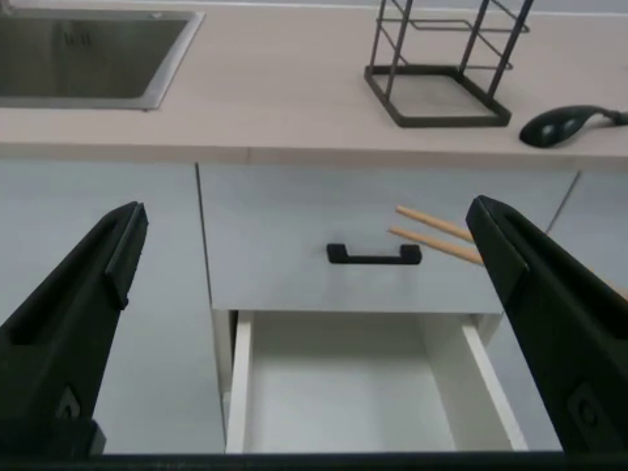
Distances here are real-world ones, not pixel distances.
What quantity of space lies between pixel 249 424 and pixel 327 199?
0.999 ft

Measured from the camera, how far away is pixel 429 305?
1.794 feet

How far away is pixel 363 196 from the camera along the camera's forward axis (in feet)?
1.418

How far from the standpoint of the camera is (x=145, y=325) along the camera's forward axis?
52.1 centimetres

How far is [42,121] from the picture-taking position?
384 millimetres

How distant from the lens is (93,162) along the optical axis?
0.380m

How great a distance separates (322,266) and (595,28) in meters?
0.757

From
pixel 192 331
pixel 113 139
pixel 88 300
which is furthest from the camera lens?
pixel 192 331

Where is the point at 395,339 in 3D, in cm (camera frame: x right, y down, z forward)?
(13.2, 17.2, 72.1)

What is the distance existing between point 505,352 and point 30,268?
624mm

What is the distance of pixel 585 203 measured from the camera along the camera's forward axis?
18.38 inches

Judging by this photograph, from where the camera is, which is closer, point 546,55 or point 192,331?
point 192,331

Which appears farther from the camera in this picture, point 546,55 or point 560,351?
point 546,55

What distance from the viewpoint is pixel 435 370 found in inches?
26.42

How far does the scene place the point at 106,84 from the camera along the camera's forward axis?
73.5 centimetres

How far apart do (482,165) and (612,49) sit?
1.682ft

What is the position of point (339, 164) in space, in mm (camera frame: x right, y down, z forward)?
(22, -64, 390)
